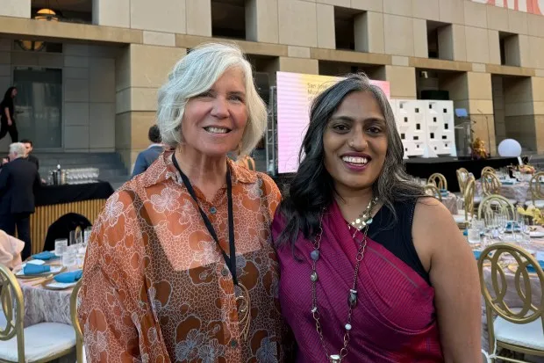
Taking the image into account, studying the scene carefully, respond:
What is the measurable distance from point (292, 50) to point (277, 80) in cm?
539

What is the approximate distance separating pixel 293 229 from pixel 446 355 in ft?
1.90

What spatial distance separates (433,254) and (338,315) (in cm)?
32

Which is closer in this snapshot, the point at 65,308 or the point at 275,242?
the point at 275,242

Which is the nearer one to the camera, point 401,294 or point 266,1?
point 401,294

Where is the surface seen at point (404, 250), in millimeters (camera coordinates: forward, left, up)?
(1158, -380, -197)

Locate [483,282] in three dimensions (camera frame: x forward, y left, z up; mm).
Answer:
(2811, -1474, -705)

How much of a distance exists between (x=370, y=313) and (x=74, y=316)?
7.90 ft

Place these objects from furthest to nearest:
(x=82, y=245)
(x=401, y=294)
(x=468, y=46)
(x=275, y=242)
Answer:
(x=468, y=46)
(x=82, y=245)
(x=275, y=242)
(x=401, y=294)

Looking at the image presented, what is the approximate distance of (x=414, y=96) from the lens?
1495 cm

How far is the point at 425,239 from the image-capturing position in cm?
115

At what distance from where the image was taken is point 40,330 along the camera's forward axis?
10.1ft

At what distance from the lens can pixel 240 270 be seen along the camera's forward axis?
128cm

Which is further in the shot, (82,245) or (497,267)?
(82,245)

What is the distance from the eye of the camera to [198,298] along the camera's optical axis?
1.19m

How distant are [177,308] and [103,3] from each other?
11241 mm

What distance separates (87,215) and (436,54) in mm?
18343

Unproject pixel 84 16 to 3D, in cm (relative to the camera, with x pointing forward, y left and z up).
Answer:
(1360, 633, 557)

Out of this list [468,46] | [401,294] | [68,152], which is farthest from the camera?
[468,46]

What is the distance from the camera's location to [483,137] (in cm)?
1620

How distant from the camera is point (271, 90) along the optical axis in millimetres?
8750

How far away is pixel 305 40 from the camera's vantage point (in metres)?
13.2

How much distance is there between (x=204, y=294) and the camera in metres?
1.19
